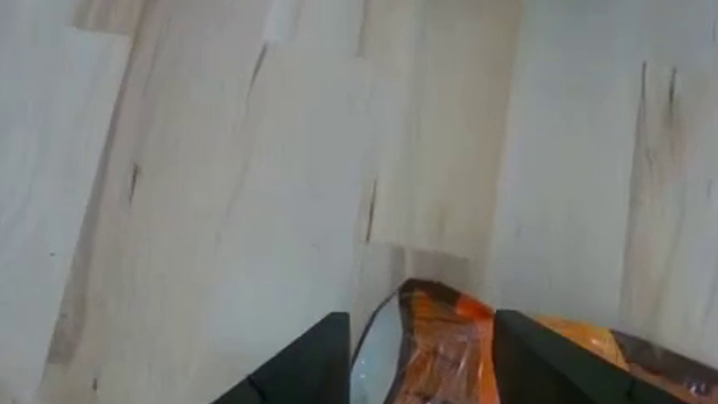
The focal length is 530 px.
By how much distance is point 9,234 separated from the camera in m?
0.177

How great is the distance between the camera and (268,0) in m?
0.195

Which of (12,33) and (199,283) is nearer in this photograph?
(199,283)

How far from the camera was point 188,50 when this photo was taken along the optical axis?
19.1cm

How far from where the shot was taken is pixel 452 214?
17.4 centimetres

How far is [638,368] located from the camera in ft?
0.522

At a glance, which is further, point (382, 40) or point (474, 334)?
point (382, 40)

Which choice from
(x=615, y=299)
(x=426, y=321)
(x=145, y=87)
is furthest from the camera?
(x=145, y=87)

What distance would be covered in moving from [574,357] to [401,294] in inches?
2.69

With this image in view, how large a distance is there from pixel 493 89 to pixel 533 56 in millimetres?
19

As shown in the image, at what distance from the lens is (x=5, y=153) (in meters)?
0.184

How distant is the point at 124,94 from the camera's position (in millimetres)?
188

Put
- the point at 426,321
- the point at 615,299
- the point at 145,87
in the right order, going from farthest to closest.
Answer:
1. the point at 145,87
2. the point at 615,299
3. the point at 426,321

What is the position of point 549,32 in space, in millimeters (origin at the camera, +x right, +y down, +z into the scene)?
(67, -59, 189)

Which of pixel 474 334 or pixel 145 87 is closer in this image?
pixel 474 334

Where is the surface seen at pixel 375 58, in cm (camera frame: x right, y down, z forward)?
(0.6, -4.9, 18.8)

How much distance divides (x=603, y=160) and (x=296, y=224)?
0.344 feet

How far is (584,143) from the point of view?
0.179m

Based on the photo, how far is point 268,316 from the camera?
16.8 cm

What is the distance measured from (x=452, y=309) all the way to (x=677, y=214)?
90 mm

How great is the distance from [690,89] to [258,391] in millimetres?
183

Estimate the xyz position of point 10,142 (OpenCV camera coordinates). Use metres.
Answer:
(-0.117, -0.020, 0.184)

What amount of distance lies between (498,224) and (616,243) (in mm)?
39
